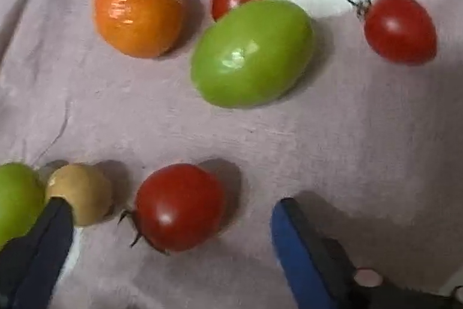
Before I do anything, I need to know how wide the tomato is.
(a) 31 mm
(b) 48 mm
(a)
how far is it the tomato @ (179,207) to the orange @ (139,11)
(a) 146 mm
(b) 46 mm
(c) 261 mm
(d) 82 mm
(d)
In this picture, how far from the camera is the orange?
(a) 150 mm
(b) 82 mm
(a)
